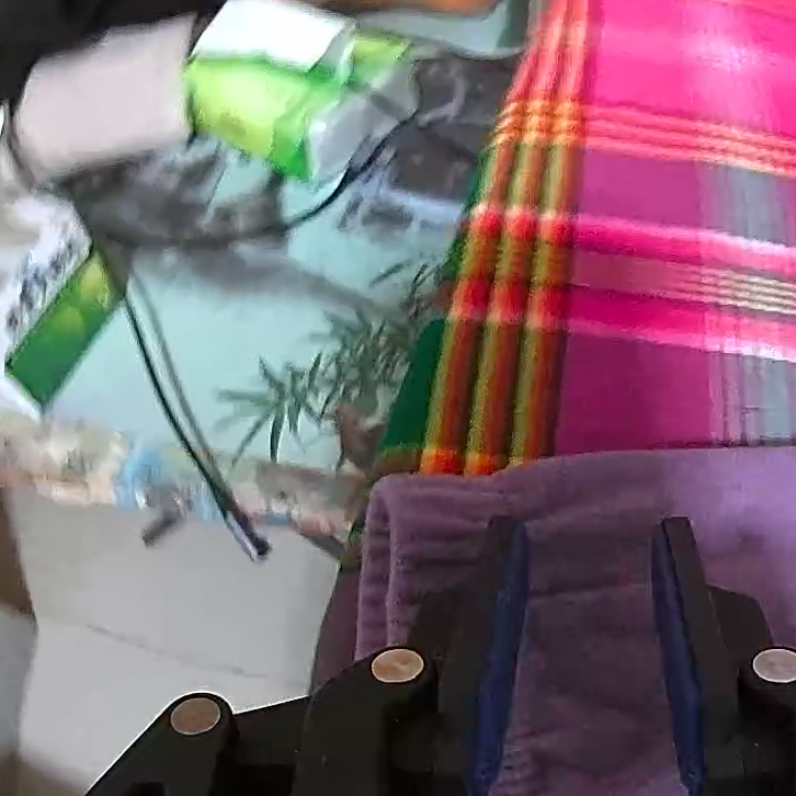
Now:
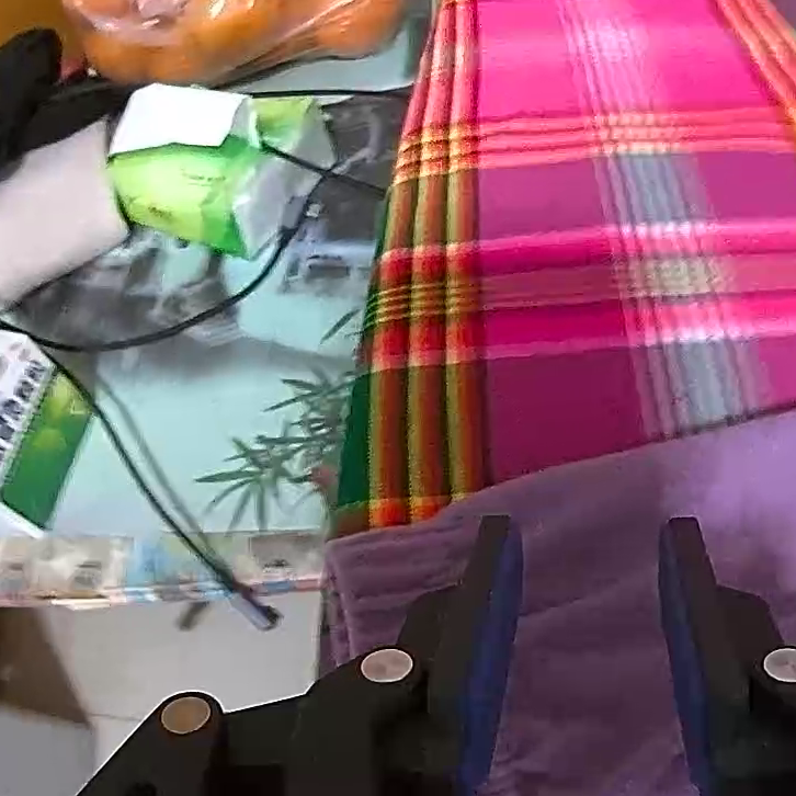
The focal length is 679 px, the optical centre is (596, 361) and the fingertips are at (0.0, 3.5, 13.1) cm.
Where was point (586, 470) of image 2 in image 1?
[653, 459]
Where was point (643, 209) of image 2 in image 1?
[737, 222]
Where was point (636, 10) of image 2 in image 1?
[753, 31]
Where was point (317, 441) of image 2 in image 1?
[345, 382]
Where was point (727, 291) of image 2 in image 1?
out of view
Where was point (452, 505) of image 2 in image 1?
[508, 469]
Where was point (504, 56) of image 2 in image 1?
[621, 45]
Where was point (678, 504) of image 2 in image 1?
[737, 510]
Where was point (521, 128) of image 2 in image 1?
[629, 117]
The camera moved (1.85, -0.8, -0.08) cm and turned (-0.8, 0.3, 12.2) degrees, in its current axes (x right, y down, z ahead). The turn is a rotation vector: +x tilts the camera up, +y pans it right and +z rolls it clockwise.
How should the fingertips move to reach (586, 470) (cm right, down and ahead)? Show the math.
Same point in image 1: (653, 459)
Lens distortion: small
Corrected for the turn = (653, 459) rotated by (0.8, -0.3, -12.2) degrees = (668, 436)
Parallax in x = 668 - 586 = 82 px
Pixels from centre = 668 - 596 = 72 px
Depth = (focal length · move right - pixels from centre · move ahead) / parallax = (679 · 1.85 - 72 · (-0.08)) / 82 = (1256.15 - (-5.76)) / 82 = 1261.91 / 82 = 15.4 cm
Right of the camera = (x - centre x) · depth / focal length = (586 - 596) · 15.4 / 679 = -0.2 cm
Down from the camera = (y - centre y) · depth / focal length = (470 - 361) · 15.4 / 679 = 2.5 cm
From the fingertips = (right, down, depth) - fingertips = (-0.2, 2.5, 15.4) - (0.0, 3.5, 13.1) = (-0.2, -1.0, 2.3) cm
Would the fingertips close on that exact spot? no
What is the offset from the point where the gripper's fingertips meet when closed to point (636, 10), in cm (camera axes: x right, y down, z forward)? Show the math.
Same point in image 1: (753, 31)
Lens distortion: too large to triangulate
Estimated depth ≈ 28.4 cm
Right of the camera ≈ 1.8 cm
Down from the camera ≈ -16.3 cm
From the fingertips = (right, down, depth) - fingertips = (1.8, -16.3, 28.4) - (0.0, 3.5, 13.1) = (1.8, -19.8, 15.3) cm
Would the fingertips close on that exact spot? no
